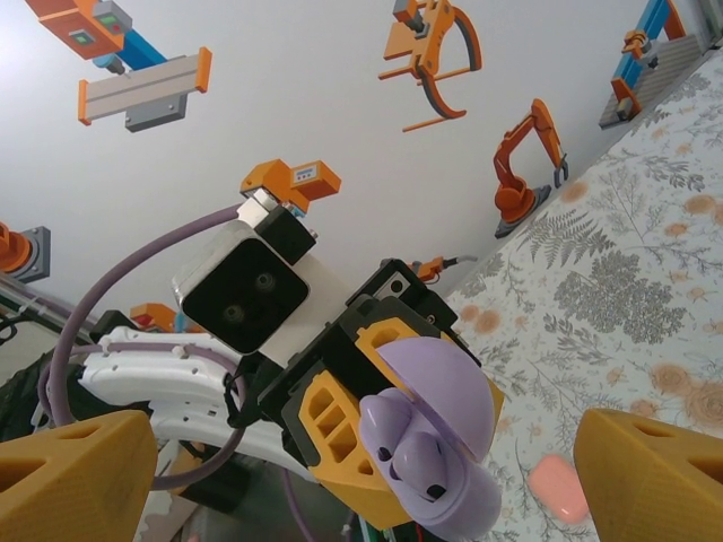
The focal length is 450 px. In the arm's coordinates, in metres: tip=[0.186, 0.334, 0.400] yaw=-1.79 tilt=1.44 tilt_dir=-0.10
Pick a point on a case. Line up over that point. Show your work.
Case: at (452, 497)
Going straight down, the gripper lands at: (448, 487)
Error right in the picture ≈ 0.000 m
Error up in the picture ≈ -0.002 m
Picture right, in the arm's axes = (cos(yaw), sin(yaw)) = (cos(-1.79), sin(-1.79)) = (-0.217, -0.976)
Picture up, in the arm's axes = (-sin(yaw), cos(yaw)) = (0.976, -0.217)
Move = error right × picture right + error up × picture up = 0.000 × (-0.217, -0.976) + (-0.002) × (0.976, -0.217) = (-0.002, 0.000) m
Target = tip + move = (0.186, 0.334) + (-0.002, 0.000) = (0.184, 0.334) m
Length of the move = √((-0.002)² + 0.000²) = 0.002 m
Already lined up (within 0.02 m)? 0.002 < 0.02, so yes
